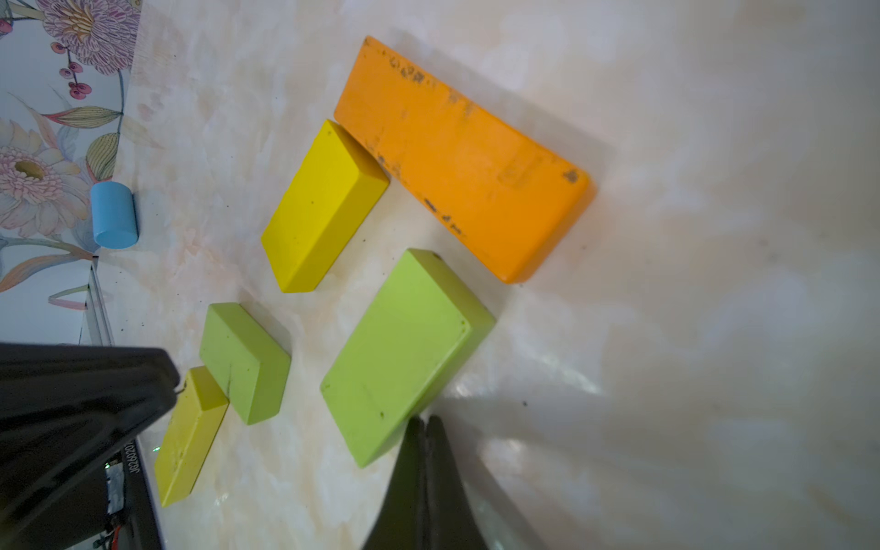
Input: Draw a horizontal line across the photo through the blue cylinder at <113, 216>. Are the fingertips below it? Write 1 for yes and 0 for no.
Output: 1
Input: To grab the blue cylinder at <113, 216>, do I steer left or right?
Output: left
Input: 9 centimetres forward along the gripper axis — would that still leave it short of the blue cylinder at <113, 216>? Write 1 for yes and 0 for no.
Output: 1
